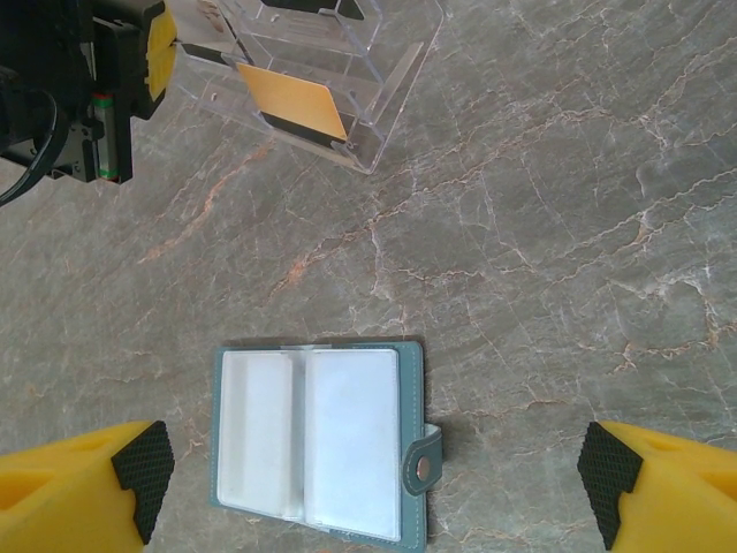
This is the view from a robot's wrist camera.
If I drew a straight line from the card holder near x=318, y=438 to the spot at pixel x=199, y=301, how long would it be? 0.152 m.
Compute the depth of the card holder near x=318, y=438 in camera coordinates. 0.256 m.
Along the viewing direction, how far away is the spot at pixel x=311, y=145? 0.302 m.
How far away does the spot at pixel x=109, y=68 sit from the point where this was shot? 0.191 m.
Is the spot at pixel x=199, y=301 or the spot at pixel x=532, y=88 the nearer one? The spot at pixel x=532, y=88.
